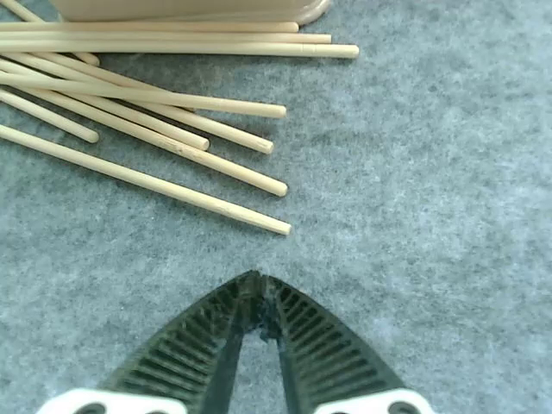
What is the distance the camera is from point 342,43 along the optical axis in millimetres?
183

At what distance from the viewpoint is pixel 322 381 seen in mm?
84

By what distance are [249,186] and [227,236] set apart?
2.3 centimetres

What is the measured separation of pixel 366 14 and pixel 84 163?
0.148 m

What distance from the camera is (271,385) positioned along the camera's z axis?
138 mm

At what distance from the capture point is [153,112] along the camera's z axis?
185 mm

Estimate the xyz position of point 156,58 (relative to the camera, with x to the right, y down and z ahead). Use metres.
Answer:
(-0.064, -0.074, 0.194)

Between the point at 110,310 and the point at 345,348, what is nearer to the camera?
the point at 345,348

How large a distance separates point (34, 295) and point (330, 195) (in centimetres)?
12.9

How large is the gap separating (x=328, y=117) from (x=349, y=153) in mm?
20

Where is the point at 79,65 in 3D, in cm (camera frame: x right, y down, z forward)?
(-10.1, -7.0, 19.1)

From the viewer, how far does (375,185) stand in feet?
0.521

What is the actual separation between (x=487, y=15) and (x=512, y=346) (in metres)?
0.143

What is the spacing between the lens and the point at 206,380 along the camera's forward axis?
8.4 centimetres

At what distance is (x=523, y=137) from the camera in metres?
0.158

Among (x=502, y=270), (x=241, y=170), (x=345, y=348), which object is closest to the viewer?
(x=345, y=348)

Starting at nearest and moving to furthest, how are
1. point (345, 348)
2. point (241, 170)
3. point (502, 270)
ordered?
point (345, 348)
point (502, 270)
point (241, 170)

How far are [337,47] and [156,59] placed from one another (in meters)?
0.089

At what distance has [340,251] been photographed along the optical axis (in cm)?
15.2

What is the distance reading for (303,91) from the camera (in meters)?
0.177

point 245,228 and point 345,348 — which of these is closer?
point 345,348

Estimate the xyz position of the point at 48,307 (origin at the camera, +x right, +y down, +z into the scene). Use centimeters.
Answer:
(-9.6, 4.1, 15.9)

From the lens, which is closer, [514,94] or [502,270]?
[502,270]
